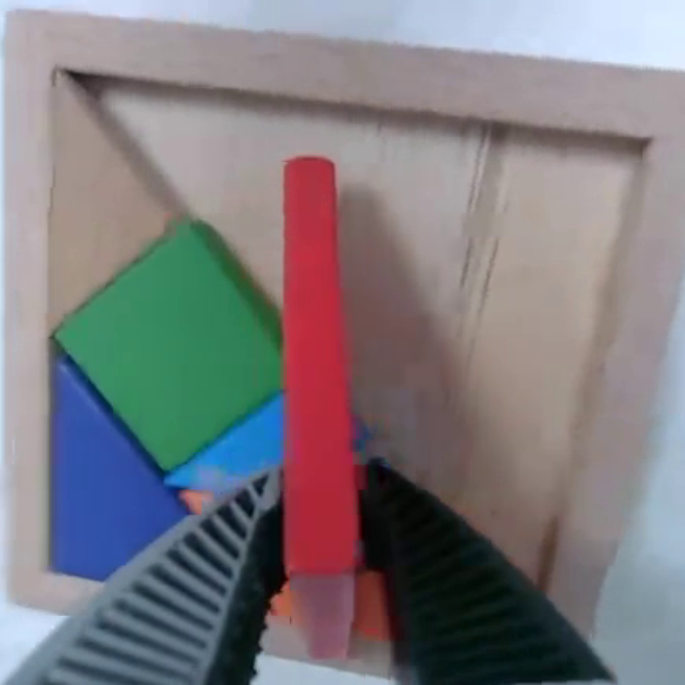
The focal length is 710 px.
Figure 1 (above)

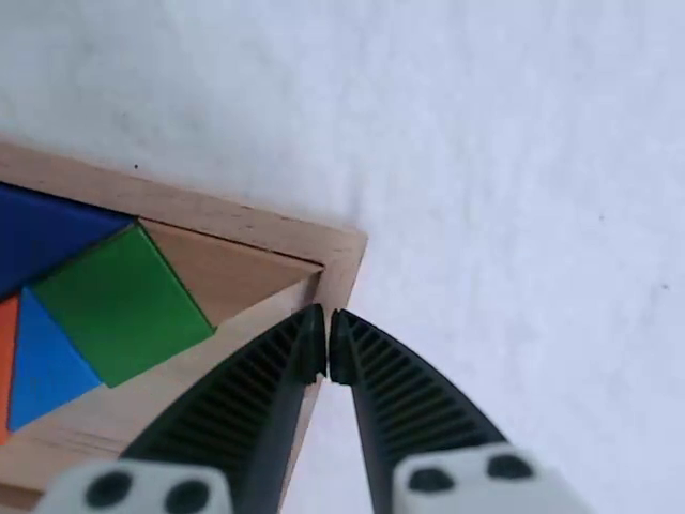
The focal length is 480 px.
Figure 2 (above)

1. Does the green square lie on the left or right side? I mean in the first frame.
left
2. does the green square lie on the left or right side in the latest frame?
left
